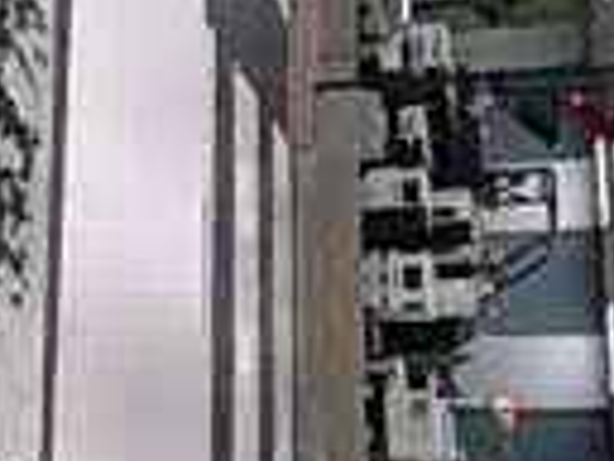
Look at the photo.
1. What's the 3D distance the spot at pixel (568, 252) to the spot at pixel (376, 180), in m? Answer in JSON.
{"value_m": 4.28}
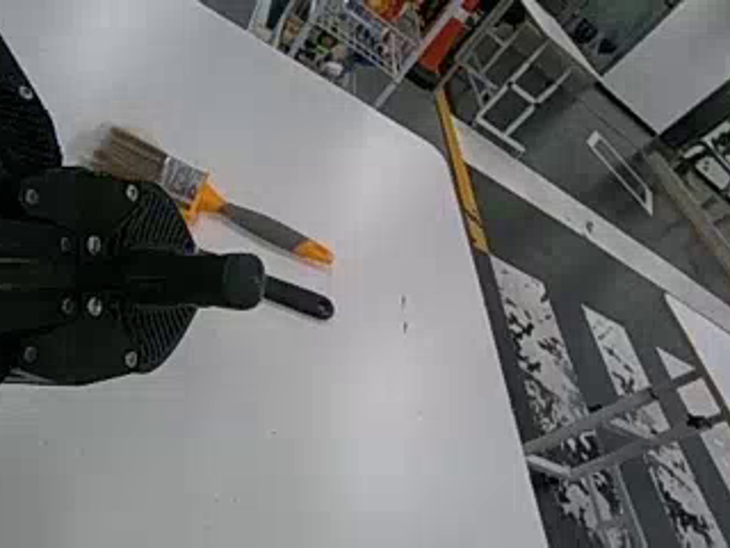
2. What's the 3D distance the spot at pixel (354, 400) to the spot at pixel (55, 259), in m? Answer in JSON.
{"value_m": 0.30}
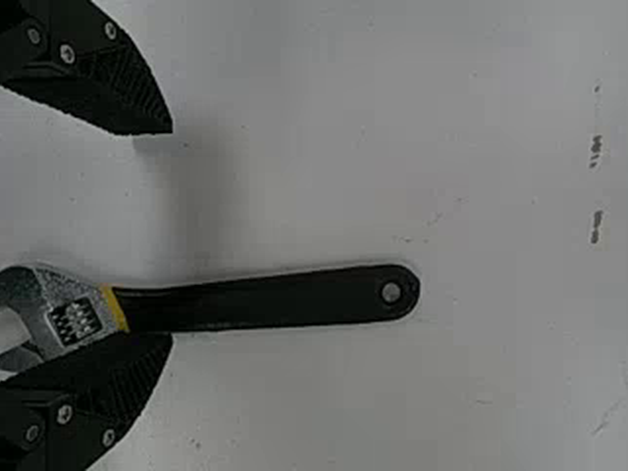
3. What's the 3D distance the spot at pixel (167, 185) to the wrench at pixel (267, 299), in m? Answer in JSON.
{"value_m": 0.07}
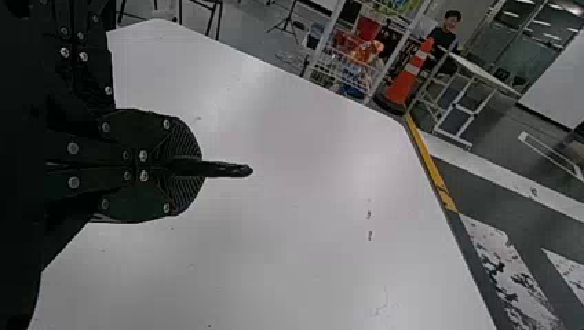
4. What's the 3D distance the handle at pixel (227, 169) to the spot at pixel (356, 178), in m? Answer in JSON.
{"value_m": 0.29}
